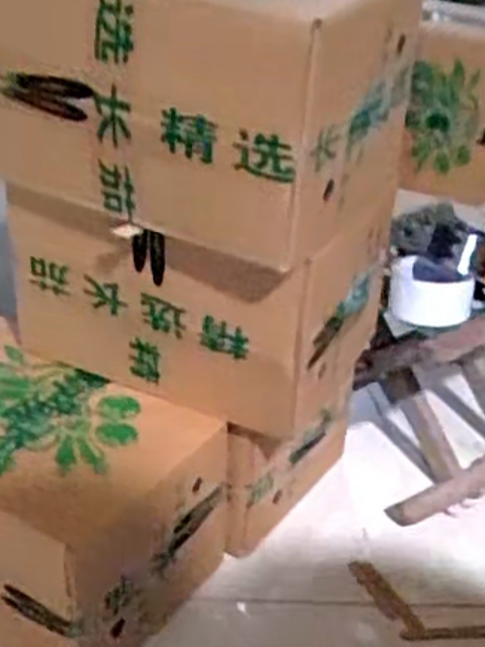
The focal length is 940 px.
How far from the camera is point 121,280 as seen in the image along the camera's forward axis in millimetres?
791

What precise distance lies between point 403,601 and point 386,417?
289 millimetres

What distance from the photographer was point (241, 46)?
0.665m

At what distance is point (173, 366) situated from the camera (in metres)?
0.827

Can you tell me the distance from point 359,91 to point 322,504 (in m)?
0.415

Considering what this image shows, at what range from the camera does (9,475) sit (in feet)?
2.449

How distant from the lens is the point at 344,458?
1.027 meters

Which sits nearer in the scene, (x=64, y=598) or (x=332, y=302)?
(x=64, y=598)

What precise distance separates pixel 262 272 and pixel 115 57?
0.615 feet

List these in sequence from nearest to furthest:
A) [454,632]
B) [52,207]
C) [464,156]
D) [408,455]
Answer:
[52,207]
[454,632]
[408,455]
[464,156]

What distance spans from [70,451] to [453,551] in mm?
417

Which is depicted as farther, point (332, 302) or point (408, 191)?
point (408, 191)

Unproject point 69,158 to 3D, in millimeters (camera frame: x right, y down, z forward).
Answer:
(-133, -126, 733)

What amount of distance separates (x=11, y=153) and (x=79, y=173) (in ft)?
0.205

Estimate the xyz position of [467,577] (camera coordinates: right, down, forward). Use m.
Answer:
(0.222, 0.251, 0.911)

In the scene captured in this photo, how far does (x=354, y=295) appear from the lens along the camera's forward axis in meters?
0.871

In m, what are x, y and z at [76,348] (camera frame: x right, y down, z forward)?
(-0.153, 0.024, 0.865)

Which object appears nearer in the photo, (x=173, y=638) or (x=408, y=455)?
(x=173, y=638)

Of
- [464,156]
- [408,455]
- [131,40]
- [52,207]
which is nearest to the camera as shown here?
[131,40]

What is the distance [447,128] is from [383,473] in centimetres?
72.0

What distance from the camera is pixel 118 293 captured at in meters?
0.803

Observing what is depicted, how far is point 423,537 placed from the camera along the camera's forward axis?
0.957 meters

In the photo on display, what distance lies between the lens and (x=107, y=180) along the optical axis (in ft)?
2.383
